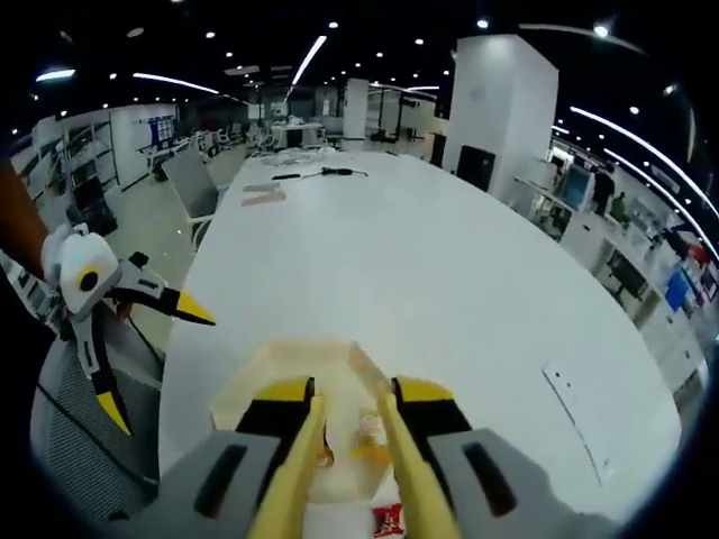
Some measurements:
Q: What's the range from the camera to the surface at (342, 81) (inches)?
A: 182.6 in, roughly.
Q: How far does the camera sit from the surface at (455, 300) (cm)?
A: 40.6 cm, roughly.
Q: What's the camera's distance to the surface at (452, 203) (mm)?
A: Depth: 811 mm.
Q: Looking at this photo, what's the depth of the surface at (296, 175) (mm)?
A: Close to 921 mm.
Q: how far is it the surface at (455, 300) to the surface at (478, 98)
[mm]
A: 3011 mm
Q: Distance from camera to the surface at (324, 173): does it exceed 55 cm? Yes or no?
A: Yes.
